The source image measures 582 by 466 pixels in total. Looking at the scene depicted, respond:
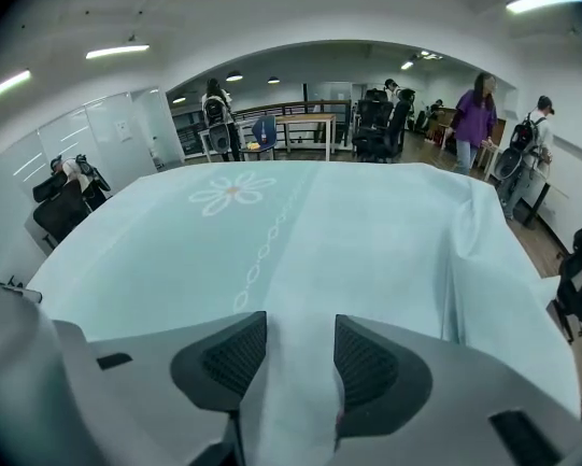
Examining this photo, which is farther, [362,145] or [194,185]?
[362,145]

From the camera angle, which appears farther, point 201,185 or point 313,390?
point 201,185

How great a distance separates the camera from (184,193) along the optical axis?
325mm

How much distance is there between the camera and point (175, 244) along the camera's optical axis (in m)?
0.21

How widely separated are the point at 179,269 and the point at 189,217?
108mm

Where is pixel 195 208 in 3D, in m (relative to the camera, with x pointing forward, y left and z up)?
(0.271, 0.171, 0.045)

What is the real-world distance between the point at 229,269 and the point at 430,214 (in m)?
0.26

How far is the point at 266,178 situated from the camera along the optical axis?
32.0 cm

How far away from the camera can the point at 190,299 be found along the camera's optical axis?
0.14 meters

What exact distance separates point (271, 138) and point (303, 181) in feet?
7.17

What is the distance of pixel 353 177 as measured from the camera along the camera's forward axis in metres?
0.28

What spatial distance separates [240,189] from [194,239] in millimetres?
131

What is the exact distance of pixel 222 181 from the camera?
0.34 metres

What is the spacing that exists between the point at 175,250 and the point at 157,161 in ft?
20.60

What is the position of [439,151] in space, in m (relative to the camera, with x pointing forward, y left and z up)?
(3.272, -4.088, 2.343)

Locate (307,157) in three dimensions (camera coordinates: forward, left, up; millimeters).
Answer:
(2824, -282, 1375)

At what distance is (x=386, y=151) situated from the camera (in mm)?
1697

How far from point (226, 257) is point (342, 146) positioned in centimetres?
353.0

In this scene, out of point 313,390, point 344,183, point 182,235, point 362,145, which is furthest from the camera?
point 362,145

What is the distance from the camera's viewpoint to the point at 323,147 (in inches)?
122.53

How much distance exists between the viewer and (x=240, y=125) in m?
2.38

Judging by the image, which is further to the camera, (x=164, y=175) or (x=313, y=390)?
(x=164, y=175)

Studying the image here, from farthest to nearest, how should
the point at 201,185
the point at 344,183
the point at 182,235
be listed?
1. the point at 201,185
2. the point at 344,183
3. the point at 182,235
